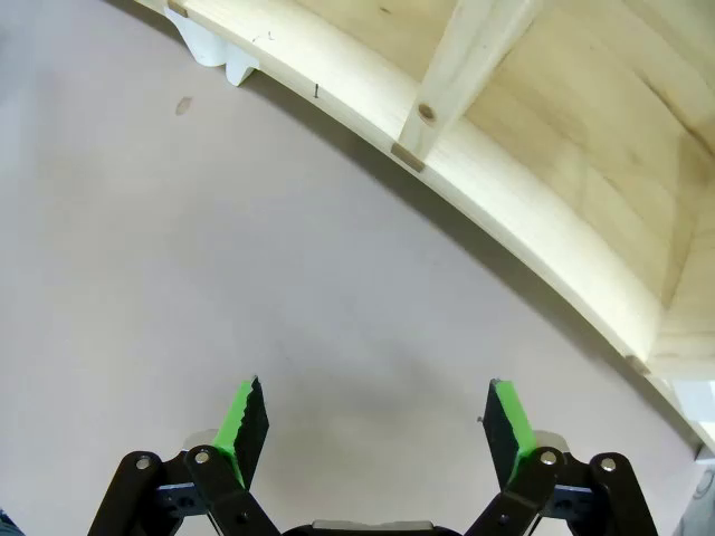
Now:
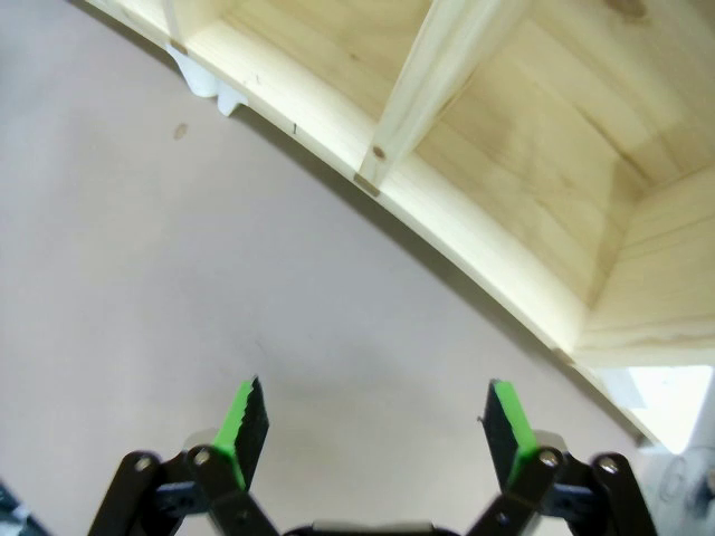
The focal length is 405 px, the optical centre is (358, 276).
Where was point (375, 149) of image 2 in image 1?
[422, 107]
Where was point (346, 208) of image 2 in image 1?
[380, 188]
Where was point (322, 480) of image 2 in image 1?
[354, 510]
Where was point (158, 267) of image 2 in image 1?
[157, 263]
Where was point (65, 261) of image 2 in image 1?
[54, 259]
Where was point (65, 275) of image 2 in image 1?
[54, 274]
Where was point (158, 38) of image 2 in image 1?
[154, 2]
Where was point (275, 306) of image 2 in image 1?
[297, 307]
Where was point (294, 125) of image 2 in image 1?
[315, 86]
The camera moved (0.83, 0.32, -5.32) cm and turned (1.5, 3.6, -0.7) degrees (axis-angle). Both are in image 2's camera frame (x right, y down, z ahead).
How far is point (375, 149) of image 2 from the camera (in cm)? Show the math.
Same point in image 1: (422, 107)
Lens distortion: too large to triangulate
Depth by eye: about 22.6 cm
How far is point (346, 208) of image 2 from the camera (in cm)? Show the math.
Same point in image 1: (380, 188)
Lens distortion: small
With the camera's turn undone = (380, 188) rotated by (-1.5, -3.6, 0.7) degrees = (355, 199)
Parallax in x = 355 - 346 = 9 px, too small to triangulate
Depth by eye: about 32.8 cm
